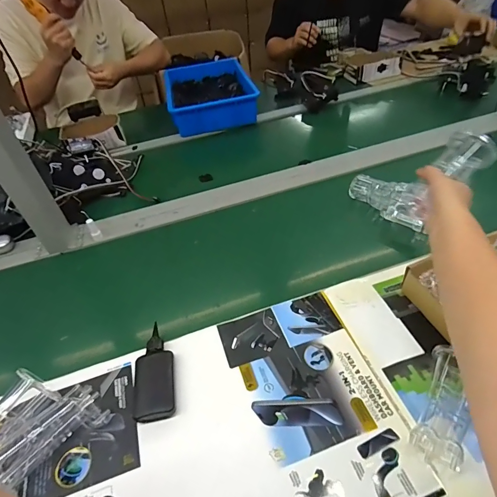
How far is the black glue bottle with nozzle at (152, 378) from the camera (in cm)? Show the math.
Edges: (155, 322), (155, 421)
True span ≈ 14.3 cm
Apparent span = 421 − 322 = 99 px
Focal length ≈ 340 px
Depth = focal length × true span / apparent span = 340 × 14.3 / 99 = 49.1 cm
